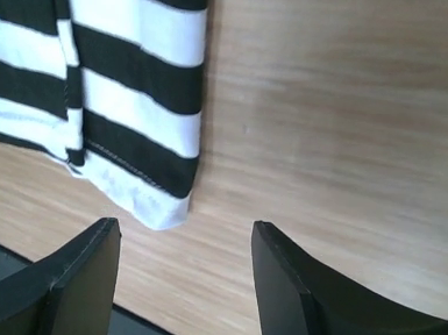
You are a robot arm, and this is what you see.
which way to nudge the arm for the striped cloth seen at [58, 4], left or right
Left.
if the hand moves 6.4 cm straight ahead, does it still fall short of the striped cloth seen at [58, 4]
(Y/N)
Y.
